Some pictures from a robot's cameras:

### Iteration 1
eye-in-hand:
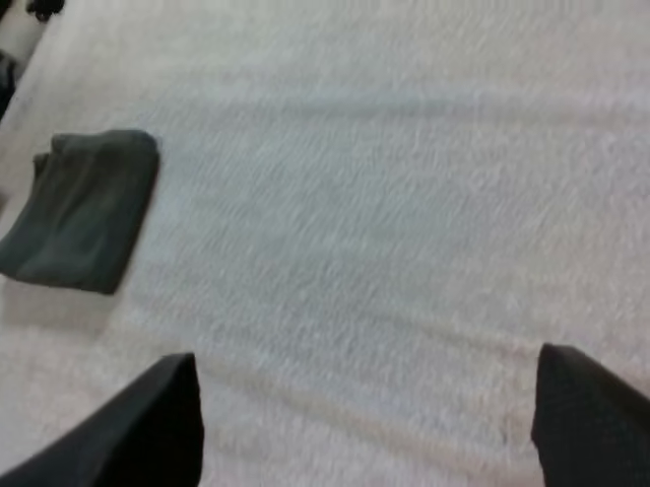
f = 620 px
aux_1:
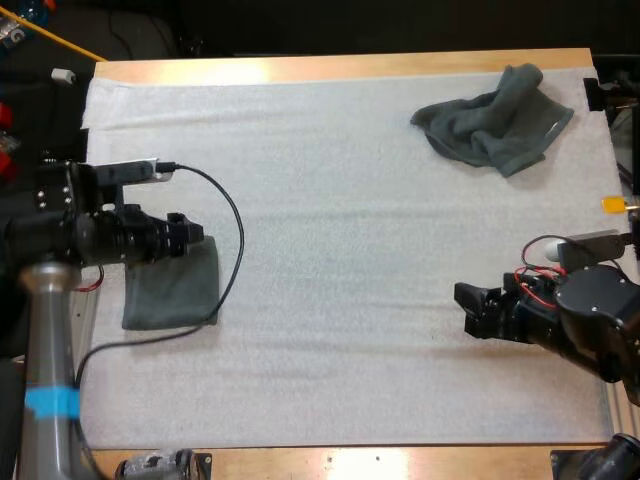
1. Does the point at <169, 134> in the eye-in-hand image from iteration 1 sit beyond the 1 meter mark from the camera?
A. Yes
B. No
B
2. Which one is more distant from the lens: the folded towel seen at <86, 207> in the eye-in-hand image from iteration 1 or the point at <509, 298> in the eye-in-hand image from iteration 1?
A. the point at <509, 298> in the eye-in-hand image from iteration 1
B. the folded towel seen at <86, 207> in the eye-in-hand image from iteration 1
B

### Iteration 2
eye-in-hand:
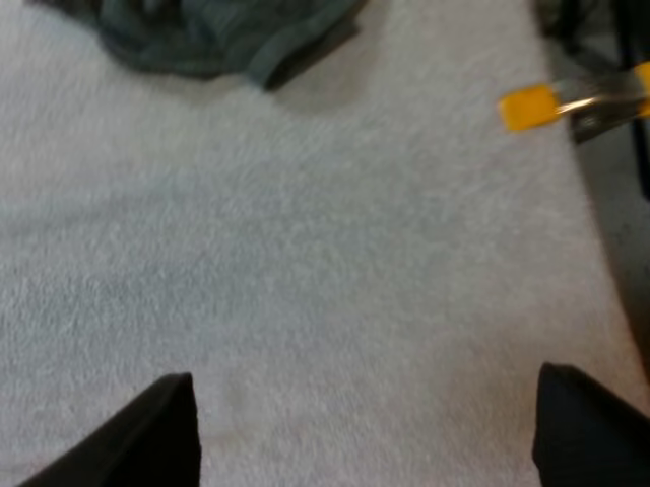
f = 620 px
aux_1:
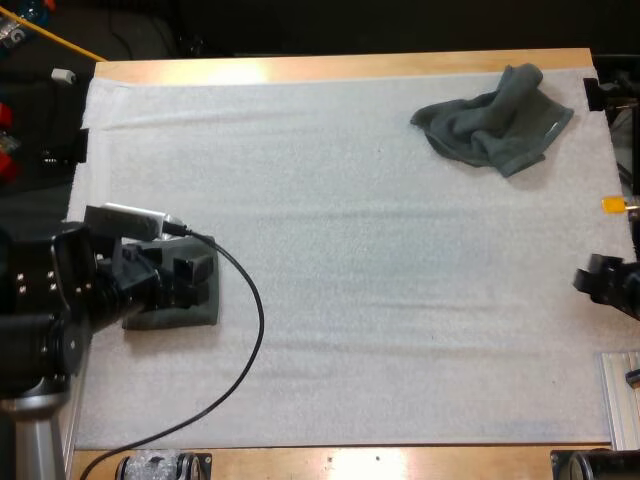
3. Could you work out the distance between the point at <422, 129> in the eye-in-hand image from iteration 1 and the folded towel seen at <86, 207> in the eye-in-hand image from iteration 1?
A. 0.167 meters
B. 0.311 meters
B
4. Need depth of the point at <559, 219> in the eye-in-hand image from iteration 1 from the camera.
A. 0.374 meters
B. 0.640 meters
A
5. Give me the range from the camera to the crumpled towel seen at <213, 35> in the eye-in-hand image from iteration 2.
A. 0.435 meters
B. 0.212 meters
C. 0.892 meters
A
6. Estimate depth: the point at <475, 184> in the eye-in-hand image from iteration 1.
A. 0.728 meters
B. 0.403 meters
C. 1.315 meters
B
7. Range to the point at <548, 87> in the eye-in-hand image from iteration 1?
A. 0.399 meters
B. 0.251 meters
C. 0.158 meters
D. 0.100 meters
A
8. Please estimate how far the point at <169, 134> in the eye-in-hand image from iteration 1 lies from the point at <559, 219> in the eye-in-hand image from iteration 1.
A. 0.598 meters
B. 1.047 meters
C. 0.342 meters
C
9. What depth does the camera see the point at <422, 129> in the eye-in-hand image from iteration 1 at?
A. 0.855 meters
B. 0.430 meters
B
